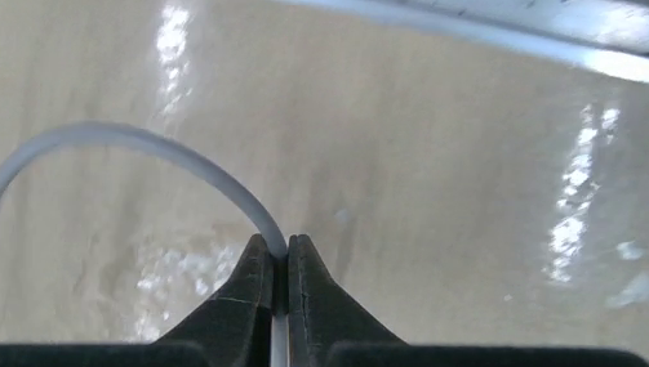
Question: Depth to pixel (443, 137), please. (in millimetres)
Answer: That's 163 mm.

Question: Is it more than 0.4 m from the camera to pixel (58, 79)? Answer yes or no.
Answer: No

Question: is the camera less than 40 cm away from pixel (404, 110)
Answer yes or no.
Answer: Yes

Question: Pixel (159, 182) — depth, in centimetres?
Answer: Approximately 17.5 cm.

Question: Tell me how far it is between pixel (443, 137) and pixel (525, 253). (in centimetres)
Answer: Approximately 4.2 cm.

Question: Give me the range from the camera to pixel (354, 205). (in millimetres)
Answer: Approximately 169 mm.

